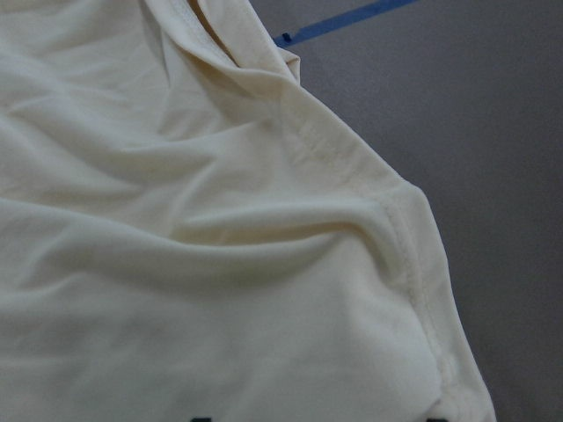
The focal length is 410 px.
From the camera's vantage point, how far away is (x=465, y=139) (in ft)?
0.672

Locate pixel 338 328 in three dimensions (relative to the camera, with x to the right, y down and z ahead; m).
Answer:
(0.024, 0.051, 0.174)

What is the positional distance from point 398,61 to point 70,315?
214 millimetres

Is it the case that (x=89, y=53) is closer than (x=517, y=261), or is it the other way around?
(x=517, y=261)

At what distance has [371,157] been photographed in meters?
0.192

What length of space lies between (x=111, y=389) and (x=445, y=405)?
0.143 m

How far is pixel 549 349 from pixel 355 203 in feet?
0.321

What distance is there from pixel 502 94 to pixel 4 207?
26.5 centimetres

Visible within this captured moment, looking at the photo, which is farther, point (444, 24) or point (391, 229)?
point (444, 24)

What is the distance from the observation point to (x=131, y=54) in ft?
0.831

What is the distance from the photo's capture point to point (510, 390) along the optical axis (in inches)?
6.33

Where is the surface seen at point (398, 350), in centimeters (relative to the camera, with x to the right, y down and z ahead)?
(4.8, 5.8, 16.8)

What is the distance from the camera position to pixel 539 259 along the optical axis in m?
0.178

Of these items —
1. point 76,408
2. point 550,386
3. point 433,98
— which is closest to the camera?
point 550,386

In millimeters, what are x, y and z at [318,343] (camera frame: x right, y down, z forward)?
(15, 57, 175)

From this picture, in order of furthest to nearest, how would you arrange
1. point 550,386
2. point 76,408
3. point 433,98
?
point 433,98
point 76,408
point 550,386

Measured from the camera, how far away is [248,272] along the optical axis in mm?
187

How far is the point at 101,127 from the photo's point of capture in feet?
0.746

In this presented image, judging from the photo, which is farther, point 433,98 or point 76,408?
point 433,98

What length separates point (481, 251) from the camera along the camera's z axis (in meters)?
0.183

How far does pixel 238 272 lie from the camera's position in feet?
0.614

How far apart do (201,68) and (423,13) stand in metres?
0.134

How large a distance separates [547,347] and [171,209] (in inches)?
6.92
